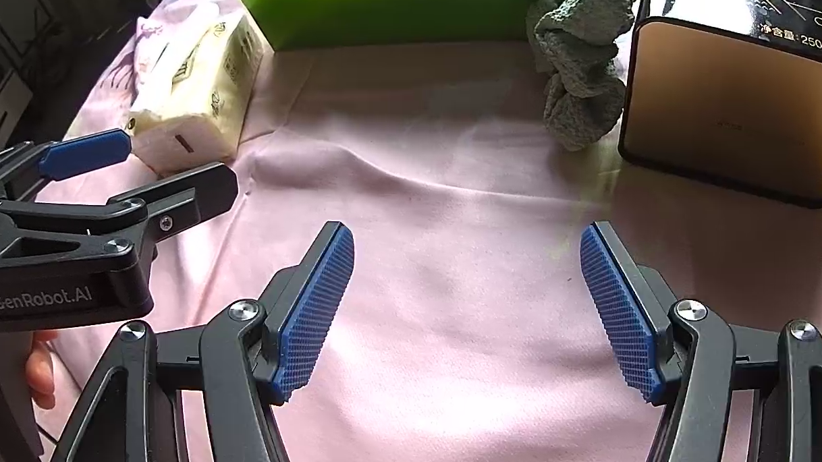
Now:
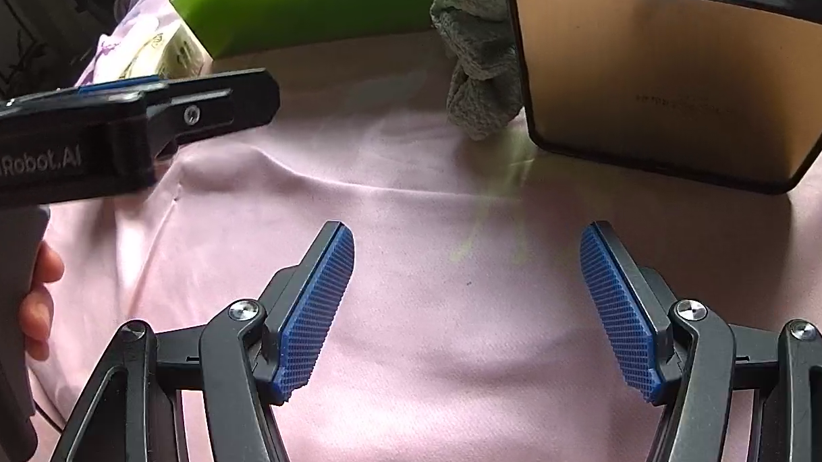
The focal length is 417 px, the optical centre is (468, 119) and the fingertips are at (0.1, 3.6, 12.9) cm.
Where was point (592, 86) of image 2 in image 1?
[684, 112]
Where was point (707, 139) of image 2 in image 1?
[766, 160]
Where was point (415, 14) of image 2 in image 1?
[500, 25]
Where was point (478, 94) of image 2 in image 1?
[577, 109]
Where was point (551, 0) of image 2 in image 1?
[669, 41]
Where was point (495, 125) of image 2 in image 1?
[590, 138]
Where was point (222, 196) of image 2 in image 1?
[302, 192]
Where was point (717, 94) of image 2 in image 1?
[781, 125]
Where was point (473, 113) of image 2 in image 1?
[572, 127]
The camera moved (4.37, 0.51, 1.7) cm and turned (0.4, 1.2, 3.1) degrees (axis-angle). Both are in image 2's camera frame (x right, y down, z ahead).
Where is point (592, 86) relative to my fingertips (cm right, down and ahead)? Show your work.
In image 1: (684, 112)
Lens distortion: too large to triangulate
Depth ≈ 14.5 cm
Right of the camera ≈ 4.5 cm
Down from the camera ≈ -1.2 cm
Offset = (right, down, depth) − fingertips = (4.5, -1.2, 14.5) − (0.1, 3.6, 12.9) = (4.4, -4.8, 1.6) cm
If I closed now, would that point be between the fingertips? no
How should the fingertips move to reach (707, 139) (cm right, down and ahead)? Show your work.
In image 1: (766, 160)
Lens distortion: too large to triangulate
Depth ≈ 14.1 cm
Right of the camera ≈ 9.2 cm
Down from the camera ≈ 0.8 cm
Offset = (right, down, depth) − fingertips = (9.2, 0.8, 14.1) − (0.1, 3.6, 12.9) = (9.1, -2.8, 1.2) cm
If I closed now, would that point be between the fingertips? no
